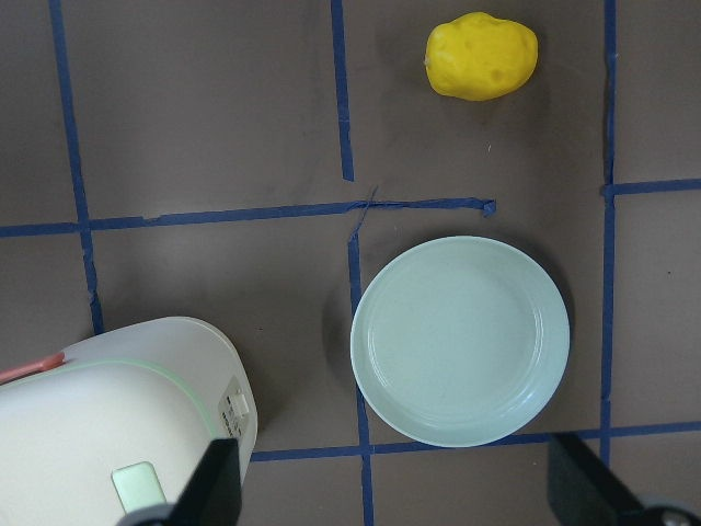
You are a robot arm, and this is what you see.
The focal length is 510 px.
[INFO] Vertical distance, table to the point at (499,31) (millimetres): 49
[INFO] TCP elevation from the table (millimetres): 318
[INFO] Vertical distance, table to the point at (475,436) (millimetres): 20
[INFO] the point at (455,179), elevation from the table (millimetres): 0
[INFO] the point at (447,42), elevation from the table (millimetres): 49
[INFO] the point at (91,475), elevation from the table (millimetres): 187
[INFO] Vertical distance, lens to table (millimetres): 465
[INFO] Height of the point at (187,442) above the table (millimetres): 174
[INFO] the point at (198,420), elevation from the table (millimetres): 160
